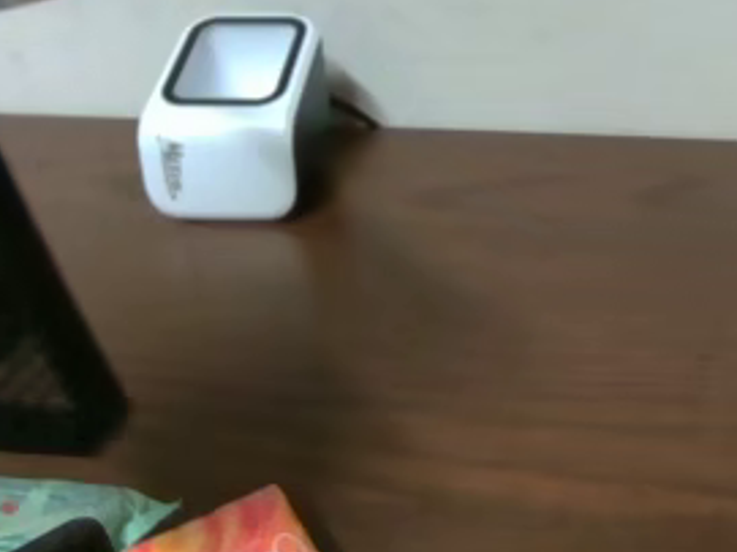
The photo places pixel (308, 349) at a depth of 41.6 cm.
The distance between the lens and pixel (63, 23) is 67.3 cm.
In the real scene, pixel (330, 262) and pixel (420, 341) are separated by 9.1 cm, point to point.
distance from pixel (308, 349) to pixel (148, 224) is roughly 16.9 cm
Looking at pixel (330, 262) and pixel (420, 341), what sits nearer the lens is pixel (420, 341).
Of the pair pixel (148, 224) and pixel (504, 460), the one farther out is pixel (148, 224).
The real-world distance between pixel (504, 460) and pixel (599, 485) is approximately 3.8 cm.
